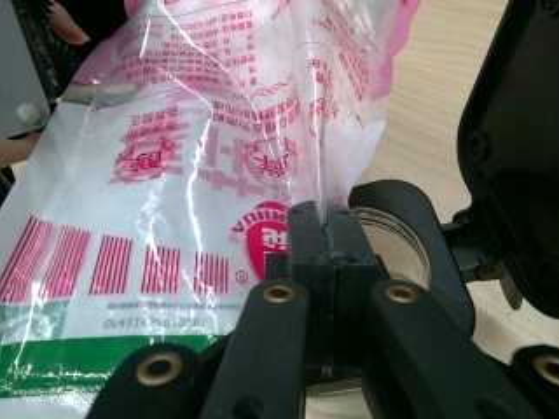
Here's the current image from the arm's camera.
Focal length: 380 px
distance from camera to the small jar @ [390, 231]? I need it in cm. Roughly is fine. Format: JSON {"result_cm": 15}
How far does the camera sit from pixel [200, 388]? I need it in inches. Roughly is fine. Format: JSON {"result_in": 2}
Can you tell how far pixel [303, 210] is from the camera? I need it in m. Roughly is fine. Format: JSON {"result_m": 0.11}
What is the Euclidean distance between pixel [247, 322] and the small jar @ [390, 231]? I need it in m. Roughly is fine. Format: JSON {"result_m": 0.10}
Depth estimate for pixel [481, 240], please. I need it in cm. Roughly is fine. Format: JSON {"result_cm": 13}
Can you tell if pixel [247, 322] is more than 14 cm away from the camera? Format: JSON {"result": false}
